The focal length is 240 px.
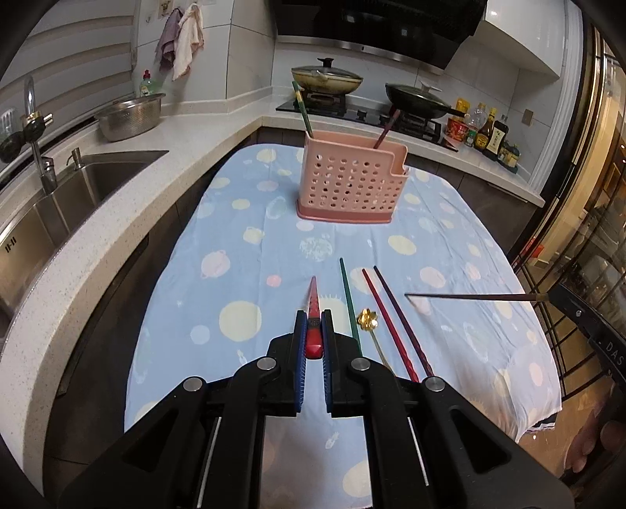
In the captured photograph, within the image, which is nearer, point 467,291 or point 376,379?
point 376,379

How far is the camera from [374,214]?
43.1cm

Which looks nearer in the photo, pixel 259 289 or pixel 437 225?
pixel 259 289

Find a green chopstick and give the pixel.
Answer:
(350, 302)

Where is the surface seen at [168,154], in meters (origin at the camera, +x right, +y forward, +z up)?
(-0.325, 0.435, 0.224)

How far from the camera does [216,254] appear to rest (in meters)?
0.33

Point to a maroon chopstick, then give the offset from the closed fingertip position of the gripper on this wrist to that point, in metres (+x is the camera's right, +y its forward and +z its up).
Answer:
(403, 320), offset (0.117, 0.163, -0.052)

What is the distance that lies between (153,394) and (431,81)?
1.57 meters

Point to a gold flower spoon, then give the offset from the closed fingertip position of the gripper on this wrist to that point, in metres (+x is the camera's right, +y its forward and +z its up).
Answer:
(368, 318), offset (0.067, 0.149, -0.043)

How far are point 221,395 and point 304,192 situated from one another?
0.36m

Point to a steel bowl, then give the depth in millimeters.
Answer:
(130, 115), 484 millimeters

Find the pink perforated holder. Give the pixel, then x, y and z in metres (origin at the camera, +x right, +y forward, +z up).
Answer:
(350, 183), at (0.059, 0.373, 0.114)

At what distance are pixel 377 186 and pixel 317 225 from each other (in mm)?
123

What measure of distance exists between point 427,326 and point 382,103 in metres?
1.25

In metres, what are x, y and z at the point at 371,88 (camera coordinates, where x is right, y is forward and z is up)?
(0.313, 1.059, 0.898)

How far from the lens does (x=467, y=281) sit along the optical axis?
0.36 metres

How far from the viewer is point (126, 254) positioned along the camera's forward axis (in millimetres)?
266

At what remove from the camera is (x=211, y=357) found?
226 millimetres

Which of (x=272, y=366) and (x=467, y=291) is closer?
(x=272, y=366)

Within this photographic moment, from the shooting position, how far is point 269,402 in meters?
0.06

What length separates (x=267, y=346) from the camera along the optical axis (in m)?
0.25

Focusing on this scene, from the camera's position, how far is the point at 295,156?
579 mm

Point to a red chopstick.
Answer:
[313, 302]
